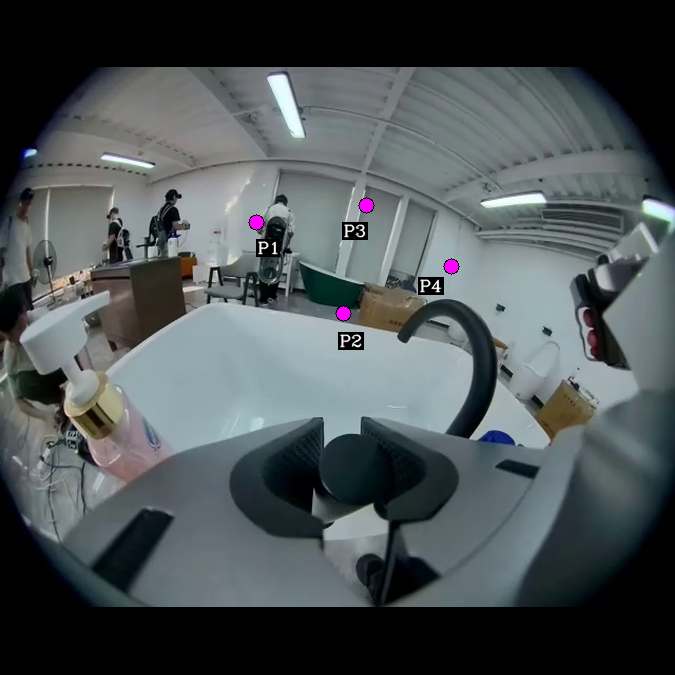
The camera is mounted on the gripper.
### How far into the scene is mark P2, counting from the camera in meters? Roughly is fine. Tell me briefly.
I'd estimate 2.9 meters.

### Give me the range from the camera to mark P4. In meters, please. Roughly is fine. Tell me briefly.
Depth: 3.2 meters.

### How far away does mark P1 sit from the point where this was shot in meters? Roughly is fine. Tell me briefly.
2.7 meters from the camera.

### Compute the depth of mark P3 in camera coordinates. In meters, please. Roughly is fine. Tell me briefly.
2.8 meters or so.

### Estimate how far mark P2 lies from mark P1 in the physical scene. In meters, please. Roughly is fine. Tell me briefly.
Roughly 2.7 meters.

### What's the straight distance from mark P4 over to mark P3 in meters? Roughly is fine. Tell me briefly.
I get 2.5 meters.

